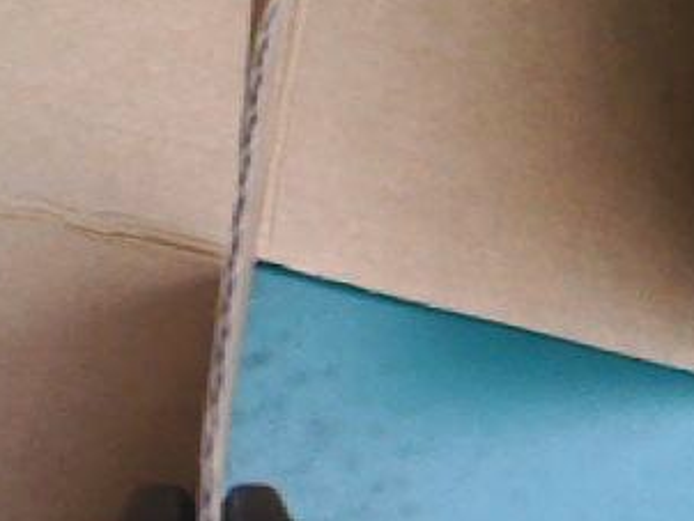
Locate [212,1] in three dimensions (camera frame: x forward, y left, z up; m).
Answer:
(0.204, 0.024, 0.047)

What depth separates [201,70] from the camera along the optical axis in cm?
20.0

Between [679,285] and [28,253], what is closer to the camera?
[28,253]

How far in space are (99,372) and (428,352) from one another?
0.057 metres

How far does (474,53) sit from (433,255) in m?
0.041

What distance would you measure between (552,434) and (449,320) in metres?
0.026

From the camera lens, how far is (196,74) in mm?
200

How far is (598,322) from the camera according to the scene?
8.31 inches

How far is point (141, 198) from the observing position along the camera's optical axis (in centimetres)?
19.0

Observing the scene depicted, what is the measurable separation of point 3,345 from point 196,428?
0.112ft

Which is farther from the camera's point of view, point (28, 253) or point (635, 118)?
point (635, 118)

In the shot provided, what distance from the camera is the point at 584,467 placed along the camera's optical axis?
0.670 ft

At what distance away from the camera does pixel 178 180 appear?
0.193 meters

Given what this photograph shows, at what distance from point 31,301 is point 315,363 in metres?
0.049

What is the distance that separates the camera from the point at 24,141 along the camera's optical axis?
0.611ft

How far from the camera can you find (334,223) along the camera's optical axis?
0.200 m

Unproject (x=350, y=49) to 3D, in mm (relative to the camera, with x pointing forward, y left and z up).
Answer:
(211, 0, 39)

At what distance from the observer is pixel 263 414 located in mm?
187

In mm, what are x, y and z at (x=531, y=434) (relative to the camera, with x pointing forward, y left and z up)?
(202, -31, -30)
